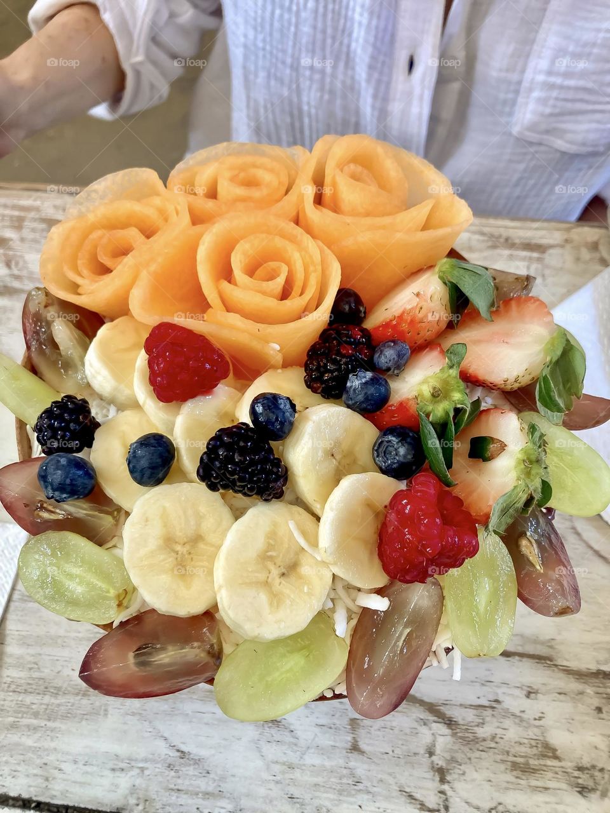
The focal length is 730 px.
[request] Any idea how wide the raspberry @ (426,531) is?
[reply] 21 millimetres
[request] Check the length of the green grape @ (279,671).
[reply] 32 millimetres
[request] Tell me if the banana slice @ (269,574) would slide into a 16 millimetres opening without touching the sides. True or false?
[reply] False
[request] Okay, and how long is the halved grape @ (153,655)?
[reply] 33 millimetres
